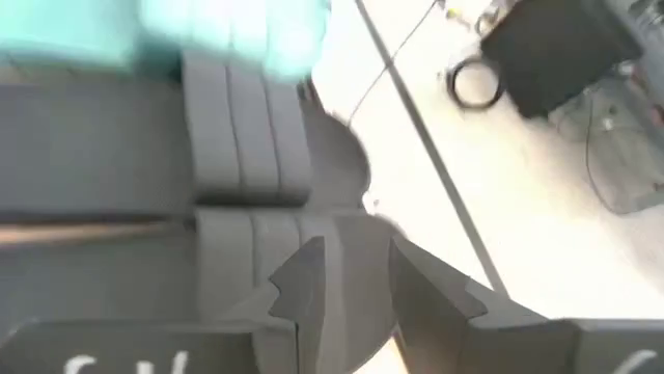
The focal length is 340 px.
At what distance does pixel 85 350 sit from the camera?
3.5cm

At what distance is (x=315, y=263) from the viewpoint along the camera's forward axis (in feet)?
0.27

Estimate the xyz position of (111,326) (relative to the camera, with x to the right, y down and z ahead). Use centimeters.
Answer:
(-2.3, 1.4, 3.5)

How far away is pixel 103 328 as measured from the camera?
0.113ft

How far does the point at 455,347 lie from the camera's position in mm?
63

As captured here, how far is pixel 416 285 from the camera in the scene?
0.263 ft

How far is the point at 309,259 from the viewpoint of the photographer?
0.09 meters

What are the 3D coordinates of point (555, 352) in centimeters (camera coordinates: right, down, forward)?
(2.7, 1.9, 3.9)

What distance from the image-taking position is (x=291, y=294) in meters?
0.07

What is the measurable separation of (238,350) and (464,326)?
4.2cm

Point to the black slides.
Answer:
(250, 147)

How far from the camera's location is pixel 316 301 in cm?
7.7

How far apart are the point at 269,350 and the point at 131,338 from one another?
15 mm
